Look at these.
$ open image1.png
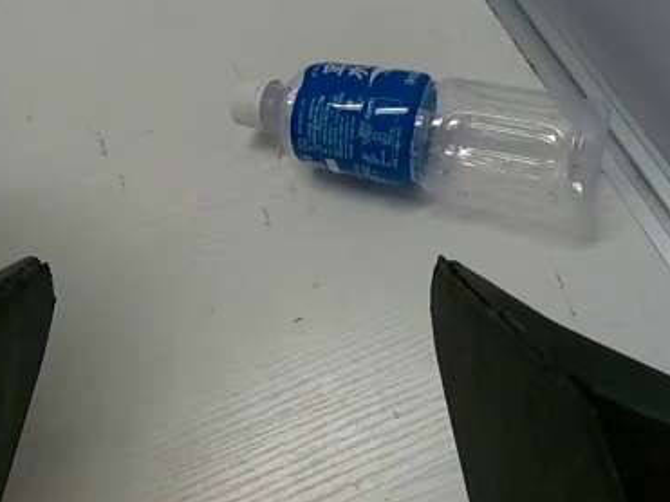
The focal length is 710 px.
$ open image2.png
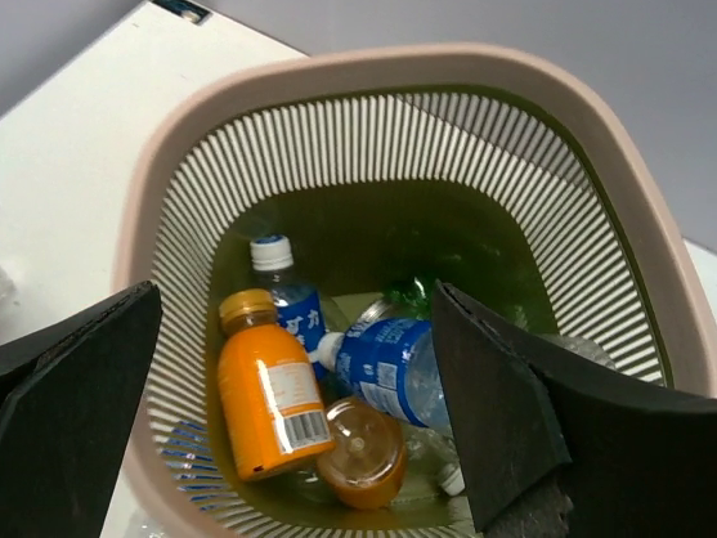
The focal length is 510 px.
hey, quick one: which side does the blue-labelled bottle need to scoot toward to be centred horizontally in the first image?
left

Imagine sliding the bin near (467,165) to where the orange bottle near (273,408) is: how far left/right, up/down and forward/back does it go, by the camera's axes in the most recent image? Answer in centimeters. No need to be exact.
13 cm left, 15 cm down, 4 cm back

